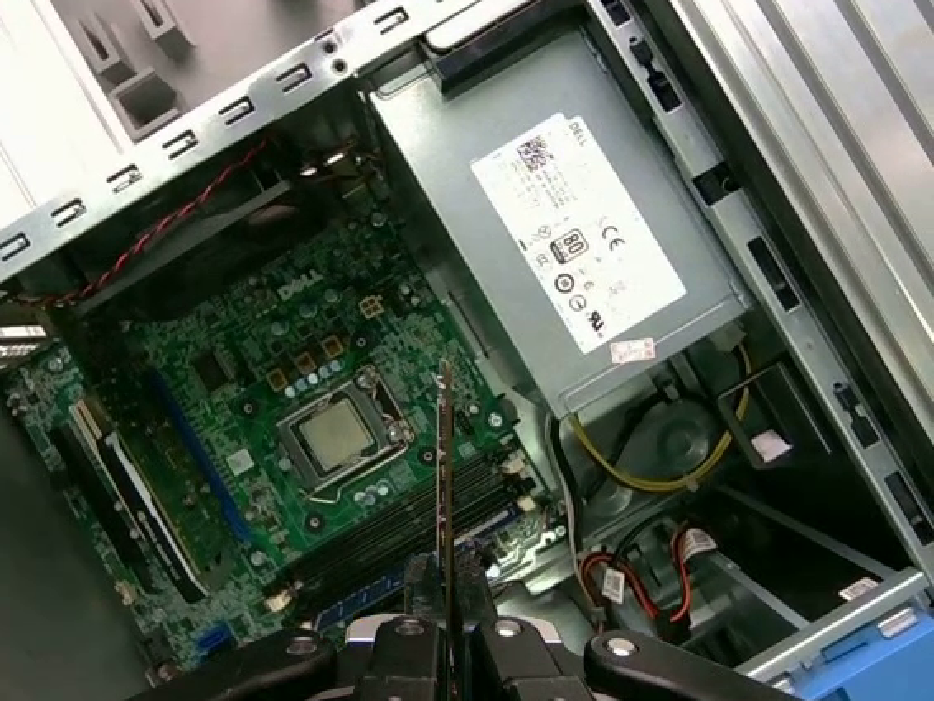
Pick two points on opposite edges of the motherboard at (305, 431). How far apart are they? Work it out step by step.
Actual size ≈ 24.3 cm
Opposite edges: (83, 523), (473, 362)
Size in the image = sqrt((473 - 83)^2 + (523 - 362)^2) = 422 px
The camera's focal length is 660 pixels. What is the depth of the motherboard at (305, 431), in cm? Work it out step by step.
Distance from the camera = focal length * actual size / size in the image = 660 * 24.3 / 422 = 38.0 cm
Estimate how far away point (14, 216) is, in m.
0.387
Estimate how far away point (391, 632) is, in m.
0.112
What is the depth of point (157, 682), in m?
0.358
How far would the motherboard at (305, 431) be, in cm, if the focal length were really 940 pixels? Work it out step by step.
Distance from the camera = focal length * actual size / size in the image = 940 * 24.3 / 422 = 54.1 cm
